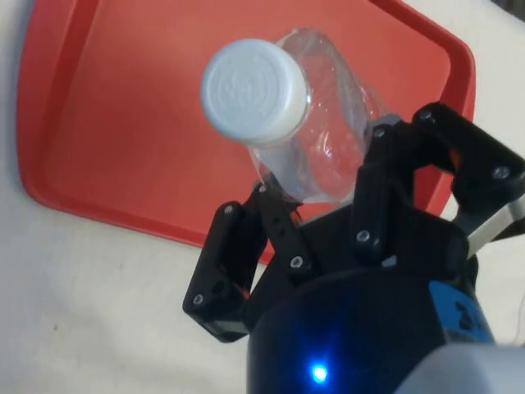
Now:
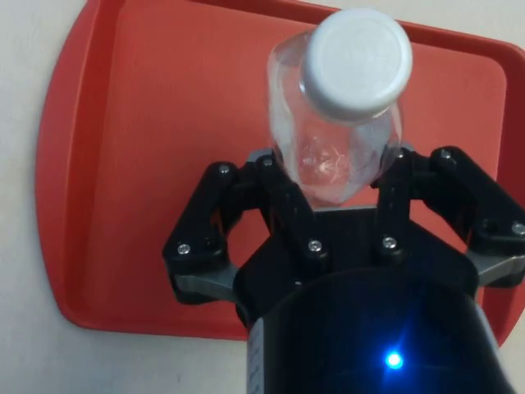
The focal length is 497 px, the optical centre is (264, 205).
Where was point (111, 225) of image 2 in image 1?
[86, 110]
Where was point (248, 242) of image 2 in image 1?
[212, 157]
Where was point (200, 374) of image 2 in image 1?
[142, 264]
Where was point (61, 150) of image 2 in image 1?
[56, 23]
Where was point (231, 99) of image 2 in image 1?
[227, 17]
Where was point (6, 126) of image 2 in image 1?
out of view
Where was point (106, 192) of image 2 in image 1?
[86, 76]
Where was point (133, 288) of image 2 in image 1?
[95, 176]
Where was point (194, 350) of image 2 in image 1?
[141, 242]
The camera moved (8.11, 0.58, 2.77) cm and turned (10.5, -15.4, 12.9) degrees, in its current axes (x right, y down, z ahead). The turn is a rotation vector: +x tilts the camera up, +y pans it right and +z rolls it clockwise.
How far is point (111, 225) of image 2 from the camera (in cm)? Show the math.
In image 1: (86, 110)
Lens distortion: small
With the camera's turn undone = (86, 110) rotated by (-10.5, 15.4, -12.9) degrees = (222, 229)
Disparity in x = 222 - 111 = 111 px
Pixels from centre = 222 - 264 = -42 px
Depth = (focal length · move right - pixels from centre · move ahead) / disparity = (497 · 8.11 - (-42) · 2.77) / 111 = (4030.67 - (-116.34)) / 111 = 4147.01 / 111 = 37.4 cm
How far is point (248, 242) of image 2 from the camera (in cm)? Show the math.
In image 1: (212, 157)
Lens distortion: small
With the camera's turn undone = (212, 157) rotated by (-10.5, 15.4, -12.9) degrees = (347, 246)
Disparity in x = 347 - 248 = 99 px
Pixels from centre = 347 - 264 = 83 px
Depth = (focal length · move right - pixels from centre · move ahead) / disparity = (497 · 8.11 - 83 · 2.77) / 99 = (4030.67 - 229.91) / 99 = 3800.76 / 99 = 38.4 cm
